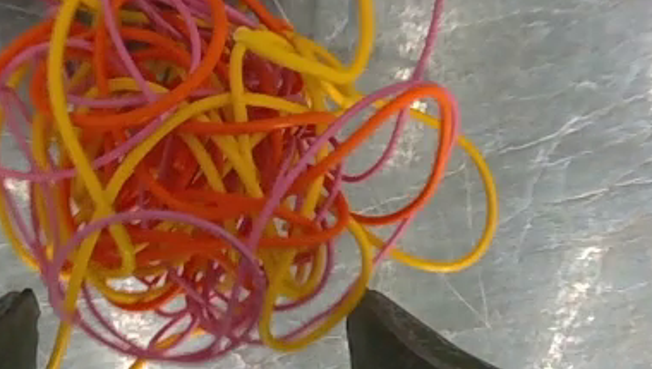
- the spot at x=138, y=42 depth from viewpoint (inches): 5
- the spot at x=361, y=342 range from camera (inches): 6
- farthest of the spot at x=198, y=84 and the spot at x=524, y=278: spot at x=524, y=278
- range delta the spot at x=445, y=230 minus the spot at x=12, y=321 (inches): 3
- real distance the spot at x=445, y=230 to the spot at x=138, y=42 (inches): 4
